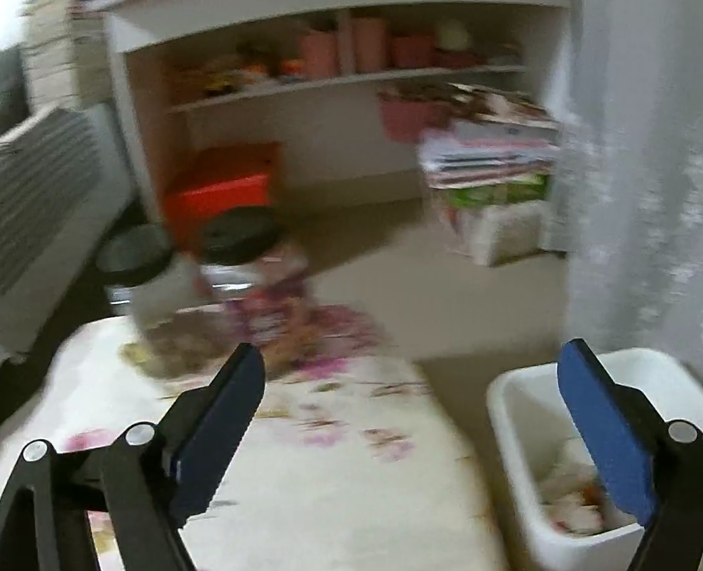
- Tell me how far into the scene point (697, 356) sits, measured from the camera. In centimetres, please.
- about 39.4 centimetres
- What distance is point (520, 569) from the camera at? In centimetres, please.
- about 31.6 centimetres
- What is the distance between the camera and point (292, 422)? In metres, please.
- about 0.399 metres
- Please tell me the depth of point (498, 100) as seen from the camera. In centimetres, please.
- about 82.1 centimetres
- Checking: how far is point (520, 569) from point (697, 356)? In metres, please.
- about 0.346 metres
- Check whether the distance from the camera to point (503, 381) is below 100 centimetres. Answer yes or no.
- yes
